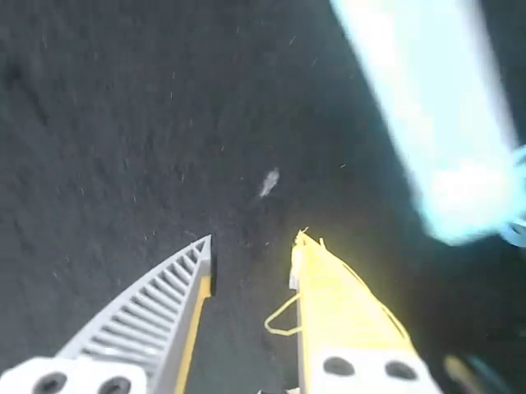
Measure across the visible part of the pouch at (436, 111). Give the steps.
Physical span ≈ 6.4 cm
Opposite edges: (388, 132), (501, 85)
Span in the image = √((501 − 388)² + (132 − 85)²) = 122 px
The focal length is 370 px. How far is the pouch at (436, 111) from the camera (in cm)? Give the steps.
Depth = focal length × physical span / span in the image = 370 × 6.4 / 122 = 19.4 cm
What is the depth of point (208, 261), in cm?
12.0
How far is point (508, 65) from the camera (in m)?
0.202
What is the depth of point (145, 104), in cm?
22.2
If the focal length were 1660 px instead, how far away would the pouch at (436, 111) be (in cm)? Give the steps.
Depth = focal length × physical span / span in the image = 1660 × 6.4 / 122 = 87.1 cm
